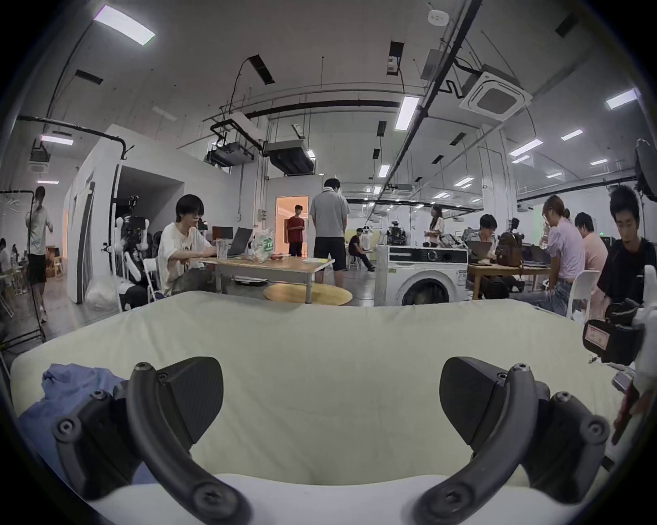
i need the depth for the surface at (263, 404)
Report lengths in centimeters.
27.2 centimeters

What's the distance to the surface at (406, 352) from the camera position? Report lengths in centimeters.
46.3 centimeters

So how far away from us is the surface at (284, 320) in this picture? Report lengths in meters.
0.694 meters

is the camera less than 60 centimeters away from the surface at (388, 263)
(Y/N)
N

